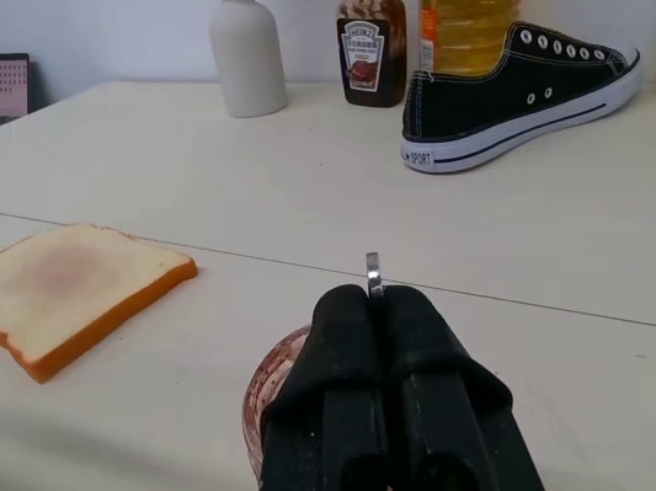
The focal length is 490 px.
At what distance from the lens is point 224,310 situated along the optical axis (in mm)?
277

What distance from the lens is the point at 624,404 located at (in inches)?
7.78

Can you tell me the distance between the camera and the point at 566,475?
0.175 m

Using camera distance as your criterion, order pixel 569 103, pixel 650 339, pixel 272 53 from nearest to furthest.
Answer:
pixel 650 339 < pixel 569 103 < pixel 272 53

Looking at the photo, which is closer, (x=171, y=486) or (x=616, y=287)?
(x=171, y=486)

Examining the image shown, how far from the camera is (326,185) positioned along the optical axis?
1.300 feet

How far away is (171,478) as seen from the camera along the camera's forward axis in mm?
190

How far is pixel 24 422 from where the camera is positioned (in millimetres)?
222

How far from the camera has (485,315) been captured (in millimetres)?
250

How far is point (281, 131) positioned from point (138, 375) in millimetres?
335

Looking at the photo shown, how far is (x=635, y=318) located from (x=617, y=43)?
342 millimetres

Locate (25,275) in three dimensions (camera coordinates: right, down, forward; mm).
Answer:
(-196, 19, 308)

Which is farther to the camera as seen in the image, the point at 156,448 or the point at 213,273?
the point at 213,273

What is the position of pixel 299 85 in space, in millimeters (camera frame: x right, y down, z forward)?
(-37, -211, 648)

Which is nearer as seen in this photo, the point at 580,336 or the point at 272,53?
the point at 580,336

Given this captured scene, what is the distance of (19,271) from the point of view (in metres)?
0.313

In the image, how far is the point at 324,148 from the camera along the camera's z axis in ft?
1.513

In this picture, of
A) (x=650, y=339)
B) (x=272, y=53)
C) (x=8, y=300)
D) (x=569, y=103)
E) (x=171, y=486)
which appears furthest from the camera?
(x=272, y=53)

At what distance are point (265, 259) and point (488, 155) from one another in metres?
0.199

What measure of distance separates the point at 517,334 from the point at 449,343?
7.30 inches

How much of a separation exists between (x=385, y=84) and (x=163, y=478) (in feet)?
1.443

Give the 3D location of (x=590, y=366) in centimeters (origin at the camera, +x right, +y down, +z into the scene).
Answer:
(11.7, 5.4, 21.5)

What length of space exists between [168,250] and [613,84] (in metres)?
0.397
